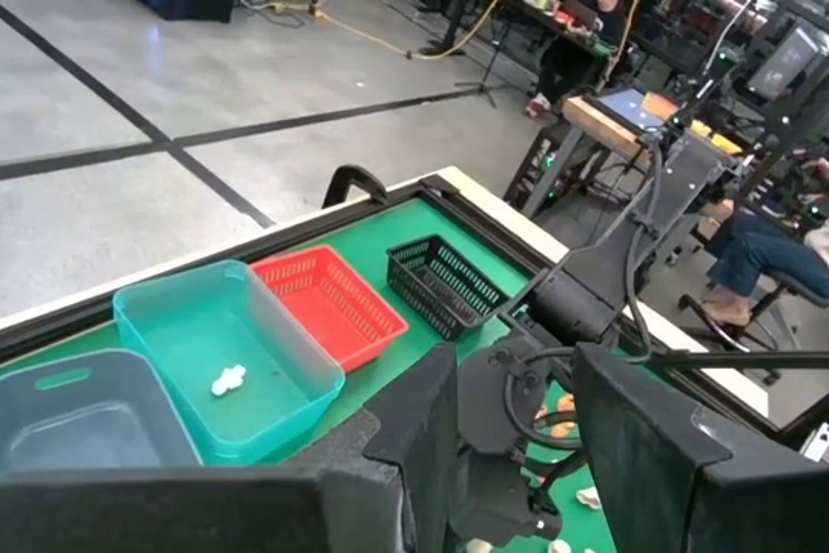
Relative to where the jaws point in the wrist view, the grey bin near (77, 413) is 181 mm down.
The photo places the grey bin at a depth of 398 mm.
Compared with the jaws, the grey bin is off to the left.
